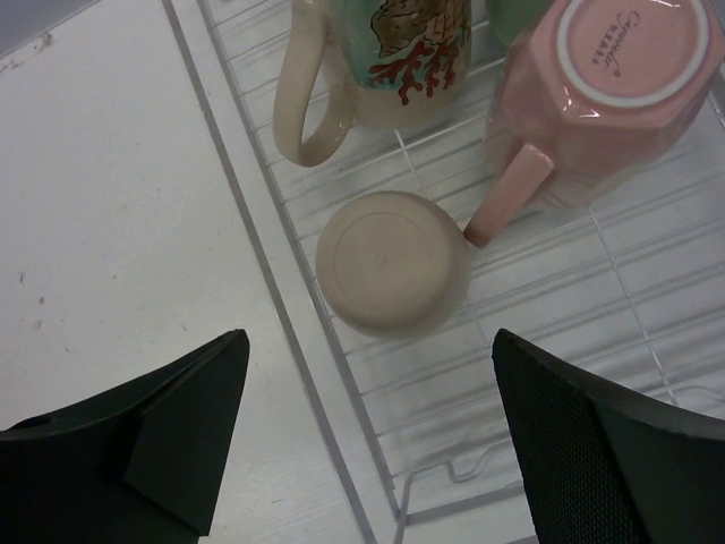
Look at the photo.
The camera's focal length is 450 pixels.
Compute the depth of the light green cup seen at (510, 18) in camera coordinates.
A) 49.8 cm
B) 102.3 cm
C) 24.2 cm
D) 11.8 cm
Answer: C
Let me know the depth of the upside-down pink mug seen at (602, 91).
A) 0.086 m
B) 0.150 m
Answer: B
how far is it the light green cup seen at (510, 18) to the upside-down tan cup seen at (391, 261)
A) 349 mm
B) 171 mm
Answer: B
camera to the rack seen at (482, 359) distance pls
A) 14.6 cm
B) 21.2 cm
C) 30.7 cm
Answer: C
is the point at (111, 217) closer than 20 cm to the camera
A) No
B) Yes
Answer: A
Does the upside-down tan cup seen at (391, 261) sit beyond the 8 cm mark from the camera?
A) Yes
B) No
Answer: A
